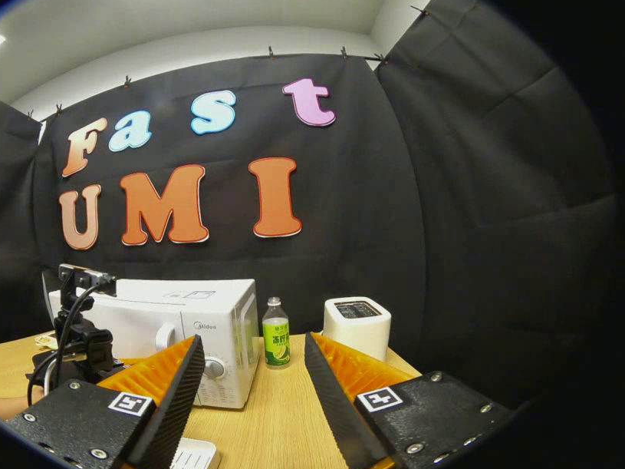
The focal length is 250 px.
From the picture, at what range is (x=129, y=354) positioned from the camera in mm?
293

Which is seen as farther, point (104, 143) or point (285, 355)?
point (104, 143)

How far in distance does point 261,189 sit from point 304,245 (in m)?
0.249

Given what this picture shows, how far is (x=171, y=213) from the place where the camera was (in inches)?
29.11

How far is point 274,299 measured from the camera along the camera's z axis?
1.778ft

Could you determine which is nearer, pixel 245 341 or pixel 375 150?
pixel 245 341

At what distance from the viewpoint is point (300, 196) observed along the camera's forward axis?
796 millimetres

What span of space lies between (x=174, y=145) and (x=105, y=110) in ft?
1.787

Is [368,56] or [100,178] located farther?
[368,56]

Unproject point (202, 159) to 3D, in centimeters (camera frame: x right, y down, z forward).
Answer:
(-37.3, -30.4, 76.1)

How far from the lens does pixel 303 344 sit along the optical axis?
0.665 meters

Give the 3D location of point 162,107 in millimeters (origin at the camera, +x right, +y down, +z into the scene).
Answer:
(-591, -620, 754)

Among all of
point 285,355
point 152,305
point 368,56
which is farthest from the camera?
point 368,56

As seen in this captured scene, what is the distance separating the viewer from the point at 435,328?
2.472 feet

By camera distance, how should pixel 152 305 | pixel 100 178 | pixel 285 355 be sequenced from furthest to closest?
pixel 100 178 → pixel 285 355 → pixel 152 305

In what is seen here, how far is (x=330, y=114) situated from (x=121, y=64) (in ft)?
4.741

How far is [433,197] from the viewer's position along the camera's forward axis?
2.633 ft

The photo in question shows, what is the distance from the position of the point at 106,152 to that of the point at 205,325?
0.988 m

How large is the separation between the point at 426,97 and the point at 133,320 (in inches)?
45.17

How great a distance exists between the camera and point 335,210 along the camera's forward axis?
810 mm

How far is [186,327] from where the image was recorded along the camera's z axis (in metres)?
0.302

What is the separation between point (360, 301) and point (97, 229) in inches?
39.06

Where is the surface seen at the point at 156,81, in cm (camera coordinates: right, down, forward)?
(-67.0, -83.0, 75.9)
